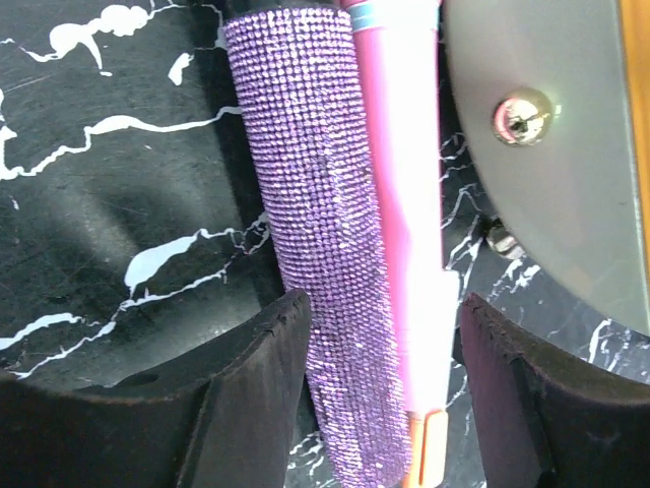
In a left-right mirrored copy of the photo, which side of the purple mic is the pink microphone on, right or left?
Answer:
left
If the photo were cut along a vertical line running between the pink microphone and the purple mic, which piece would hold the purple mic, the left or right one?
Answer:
left
